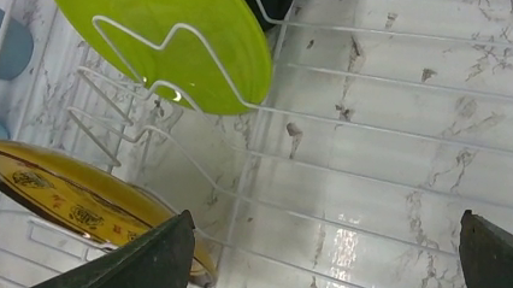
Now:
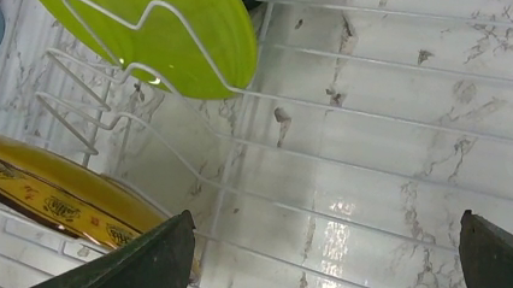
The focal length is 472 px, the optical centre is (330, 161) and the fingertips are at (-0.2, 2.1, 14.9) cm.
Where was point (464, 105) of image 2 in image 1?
[465, 120]
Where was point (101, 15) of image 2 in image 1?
[128, 36]
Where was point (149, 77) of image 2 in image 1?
[171, 94]
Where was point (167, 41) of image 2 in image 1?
[188, 60]
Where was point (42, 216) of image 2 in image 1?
[68, 224]
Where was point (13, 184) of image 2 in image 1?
[43, 193]
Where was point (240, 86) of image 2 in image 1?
[255, 101]
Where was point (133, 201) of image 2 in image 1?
[157, 207]
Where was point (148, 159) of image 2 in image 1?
[167, 171]
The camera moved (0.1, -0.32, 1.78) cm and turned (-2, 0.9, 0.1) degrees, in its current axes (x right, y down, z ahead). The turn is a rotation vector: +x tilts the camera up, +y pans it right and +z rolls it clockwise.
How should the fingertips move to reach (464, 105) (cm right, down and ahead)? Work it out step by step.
Same point in image 1: (465, 120)
Lens distortion: small
Without the rotation = (465, 120) rotated by (2, -0.9, -0.1) degrees = (457, 103)
Disparity in x = 457 - 464 = -7 px, too small to triangulate
Depth by eye ~ 26.3 cm
Right of the camera = (x - centre x) * depth / focal length = (464 - 330) * 26.3 / 472 = 7.5 cm
Down from the camera = (y - centre y) * depth / focal length = (105 - 161) * 26.3 / 472 = -3.1 cm
From the fingertips = (right, down, depth) - fingertips = (7.5, -3.1, 26.3) - (-0.2, 2.1, 14.9) = (7.7, -5.2, 11.4) cm
Between the fingers? no
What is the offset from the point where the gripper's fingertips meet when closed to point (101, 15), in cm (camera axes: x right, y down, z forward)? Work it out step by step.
Same point in image 1: (128, 36)
Lens distortion: small
Without the rotation = (128, 36) rotated by (2, -0.9, -0.1) degrees = (117, 18)
Disparity in x = 117 - 101 = 16 px
Pixels from centre = 117 - 330 = -213 px
Depth = (focal length * move right - pixels from centre * move ahead) / disparity = (472 * 0.1 - (-213) * 1.78) / 16 = (47.2 - (-379.14)) / 16 = 426.34 / 16 = 26.6 cm
Right of the camera ~ -13.1 cm
Down from the camera ~ -8.3 cm
From the fingertips = (right, down, depth) - fingertips = (-13.1, -8.3, 26.6) - (-0.2, 2.1, 14.9) = (-12.9, -10.4, 11.7) cm
Between the fingers? no
